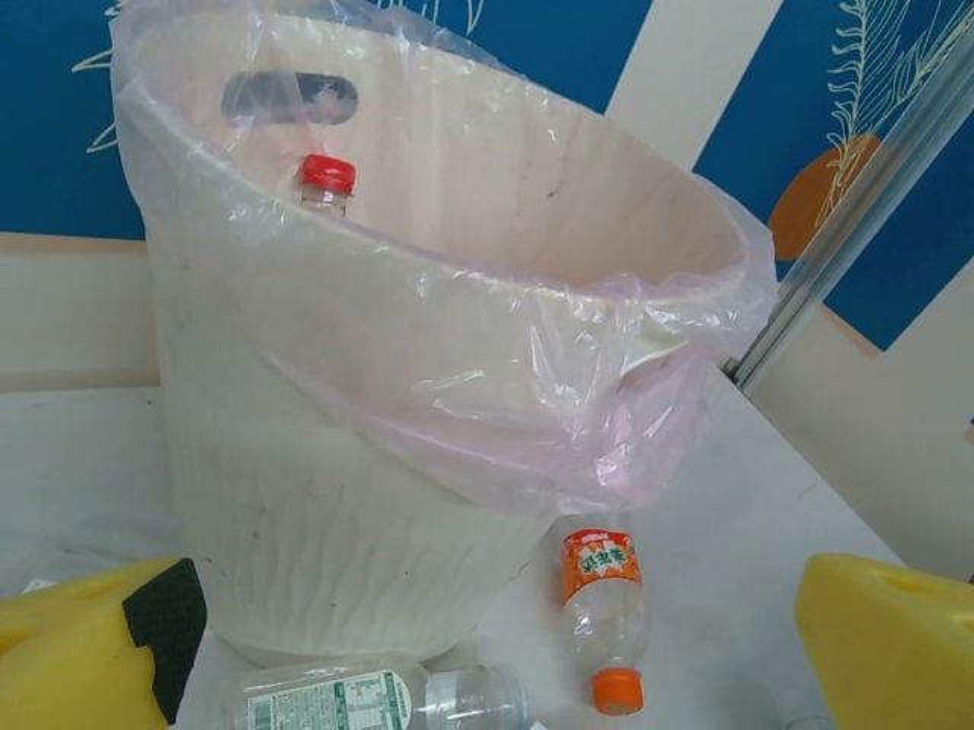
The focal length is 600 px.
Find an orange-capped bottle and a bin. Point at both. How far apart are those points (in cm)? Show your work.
Orange-capped bottle: pixel (601, 607), depth ~ 39.2 cm
Bin: pixel (379, 502), depth ~ 23.1 cm
Difference across the image ~ 15.8 cm
Depth difference = 39.2 - 23.1 = 16.1 cm
Straight-line distance = sqrt(difference across the image**2 + depth difference**2) = sqrt(15.8**2 + 16.1**2) = 22.6 cm
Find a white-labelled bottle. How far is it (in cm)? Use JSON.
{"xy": [358, 700], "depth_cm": 29.2}
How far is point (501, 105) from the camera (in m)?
0.379
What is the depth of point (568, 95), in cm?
45.9
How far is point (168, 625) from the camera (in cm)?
8.6
